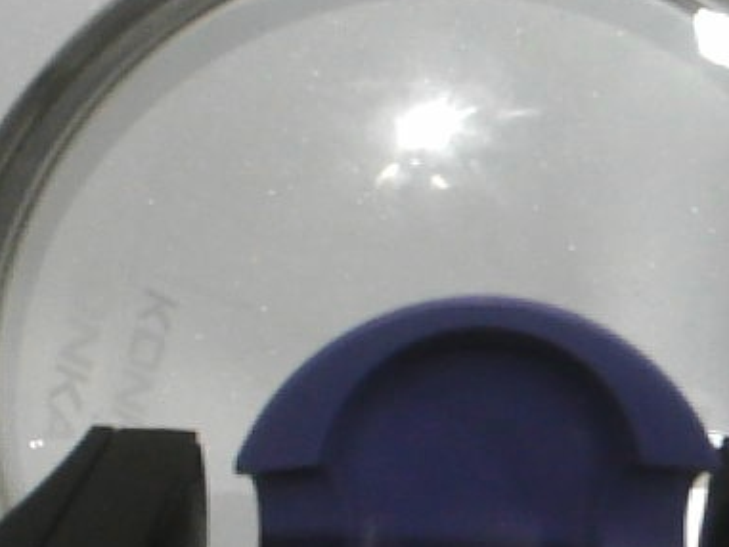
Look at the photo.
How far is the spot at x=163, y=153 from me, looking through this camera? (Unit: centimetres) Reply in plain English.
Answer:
The distance between the lens and the spot at x=163, y=153 is 16.1 cm.
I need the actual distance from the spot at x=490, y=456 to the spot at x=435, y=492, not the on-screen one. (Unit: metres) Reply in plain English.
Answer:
The distance from the spot at x=490, y=456 to the spot at x=435, y=492 is 0.008 m.
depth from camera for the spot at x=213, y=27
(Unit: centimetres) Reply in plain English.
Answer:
Seen from the camera, the spot at x=213, y=27 lies at a depth of 15.7 cm.
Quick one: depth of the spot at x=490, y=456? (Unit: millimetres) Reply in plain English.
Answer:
Looking through the camera, the spot at x=490, y=456 is about 114 mm away.
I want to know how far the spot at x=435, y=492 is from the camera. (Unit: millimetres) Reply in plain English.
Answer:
The estimated depth of the spot at x=435, y=492 from the camera is 115 mm.
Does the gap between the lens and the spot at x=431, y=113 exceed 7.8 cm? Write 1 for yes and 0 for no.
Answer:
1
